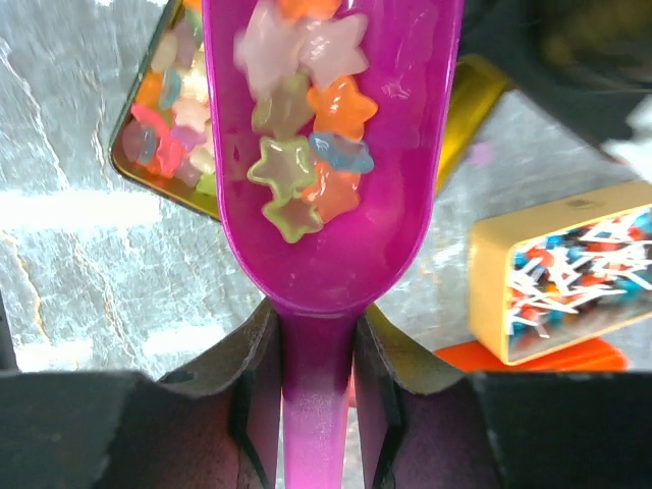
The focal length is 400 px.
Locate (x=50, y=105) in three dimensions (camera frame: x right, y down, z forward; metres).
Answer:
(-0.152, -0.078, 0.218)

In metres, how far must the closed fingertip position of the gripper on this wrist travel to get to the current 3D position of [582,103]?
0.126

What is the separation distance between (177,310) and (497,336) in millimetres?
251

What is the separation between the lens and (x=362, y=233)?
111 millimetres

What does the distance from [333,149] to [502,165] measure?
25.8 centimetres

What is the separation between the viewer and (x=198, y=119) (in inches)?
8.18

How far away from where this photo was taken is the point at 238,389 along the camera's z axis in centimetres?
6.4

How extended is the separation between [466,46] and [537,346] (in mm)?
288

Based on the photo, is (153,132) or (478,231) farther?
(478,231)

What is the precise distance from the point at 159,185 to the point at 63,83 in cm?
8.1

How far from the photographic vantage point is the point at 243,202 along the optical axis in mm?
108

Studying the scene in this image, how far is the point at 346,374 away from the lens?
0.408 ft

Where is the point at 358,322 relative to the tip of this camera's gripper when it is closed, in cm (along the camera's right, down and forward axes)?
(1.2, 0.1, -3.5)

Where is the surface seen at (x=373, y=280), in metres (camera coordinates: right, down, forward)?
(0.013, 0.010, 0.109)

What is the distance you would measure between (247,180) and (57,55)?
18.2 cm

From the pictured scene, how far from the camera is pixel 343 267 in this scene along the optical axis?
0.111 metres

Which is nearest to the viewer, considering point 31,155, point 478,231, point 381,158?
point 381,158

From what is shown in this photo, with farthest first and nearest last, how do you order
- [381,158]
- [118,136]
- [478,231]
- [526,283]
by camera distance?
[526,283] → [478,231] → [118,136] → [381,158]

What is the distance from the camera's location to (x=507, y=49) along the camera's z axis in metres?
0.149

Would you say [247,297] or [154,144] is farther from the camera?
[247,297]

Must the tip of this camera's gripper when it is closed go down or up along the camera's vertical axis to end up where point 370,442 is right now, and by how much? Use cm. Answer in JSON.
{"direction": "down", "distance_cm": 2.1}

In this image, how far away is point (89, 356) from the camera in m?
0.276

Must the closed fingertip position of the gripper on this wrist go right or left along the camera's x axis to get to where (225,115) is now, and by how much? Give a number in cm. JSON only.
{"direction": "left", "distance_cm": 2.3}

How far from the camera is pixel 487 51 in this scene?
150 millimetres

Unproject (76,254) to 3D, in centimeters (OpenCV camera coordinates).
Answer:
(-15.6, 0.5, 24.9)

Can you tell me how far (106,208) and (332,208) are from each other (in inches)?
7.59

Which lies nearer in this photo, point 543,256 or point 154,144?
point 154,144
